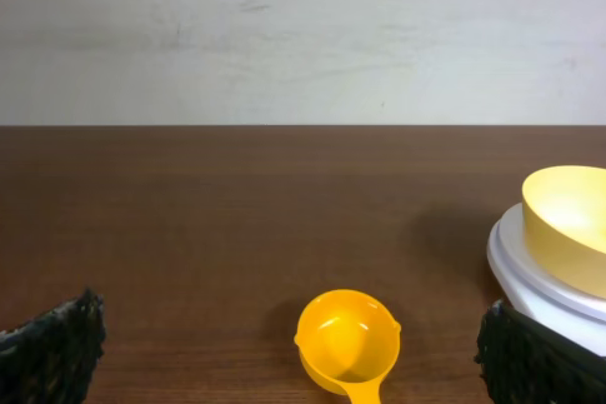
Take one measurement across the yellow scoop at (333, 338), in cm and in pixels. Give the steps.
Physical size ≈ 6.3 cm
Endpoints: (298, 324), (393, 362)
Size in the image = √((393 - 298)² + (362 - 324)²) = 102 px
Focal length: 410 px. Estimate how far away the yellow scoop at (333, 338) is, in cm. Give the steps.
Distance = focal length · physical size / size in the image = 410 · 6.3 / 102 = 25.3 cm
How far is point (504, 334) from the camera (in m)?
0.09
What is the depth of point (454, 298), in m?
0.32
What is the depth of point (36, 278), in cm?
34.1
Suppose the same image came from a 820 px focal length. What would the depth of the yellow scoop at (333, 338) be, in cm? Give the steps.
Distance = focal length · physical size / size in the image = 820 · 6.3 / 102 = 50.6 cm
